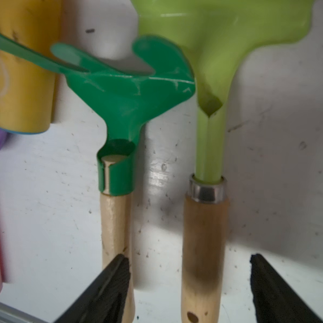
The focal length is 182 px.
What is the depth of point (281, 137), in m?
0.09
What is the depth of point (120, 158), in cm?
9.3
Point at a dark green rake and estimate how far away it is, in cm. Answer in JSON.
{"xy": [128, 95], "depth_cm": 8.8}
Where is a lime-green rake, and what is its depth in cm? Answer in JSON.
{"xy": [210, 84], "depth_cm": 8.3}
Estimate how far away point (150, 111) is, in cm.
9.1
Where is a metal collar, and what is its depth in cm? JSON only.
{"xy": [207, 190], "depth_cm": 8.7}
